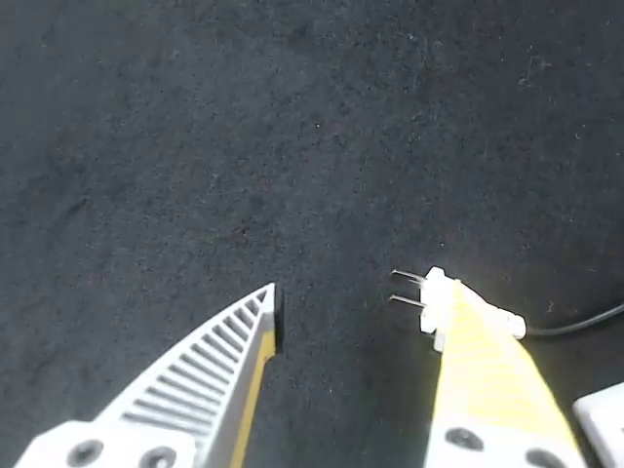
**Question:** Compared with the surface at (x=40, y=306), is the surface at (x=493, y=375) farther from the camera?
A. No B. Yes
**Answer:** A

**Question:** Taking depth into account, what's the distance between the surface at (x=40, y=306) and the surface at (x=120, y=327)?
A. 2.1 cm B. 3.7 cm C. 1.3 cm D. 0.7 cm
**Answer:** B

**Question:** From the camera, how far is the surface at (x=120, y=327)?
A. 3.8 cm B. 1.7 cm C. 8.4 cm D. 18.3 cm
**Answer:** D

**Question:** The surface at (x=596, y=401) is how far from the camera?
A. 15.9 cm B. 32.5 cm
**Answer:** A

**Question:** Estimate the distance between the camera and the surface at (x=249, y=323).
A. 11.3 cm B. 6.4 cm C. 20.0 cm
**Answer:** A

**Question:** what is distance of the surface at (x=18, y=393) to the camera
A. 17.9 cm B. 30.7 cm
**Answer:** A

**Question:** Estimate the distance between the camera and the surface at (x=441, y=238).
A. 8.3 cm B. 18.3 cm C. 1.7 cm D. 3.8 cm
**Answer:** B

**Question:** distance between the surface at (x=493, y=375) and the surface at (x=249, y=323)?
A. 1.3 cm B. 5.7 cm C. 2.7 cm D. 0.6 cm
**Answer:** B

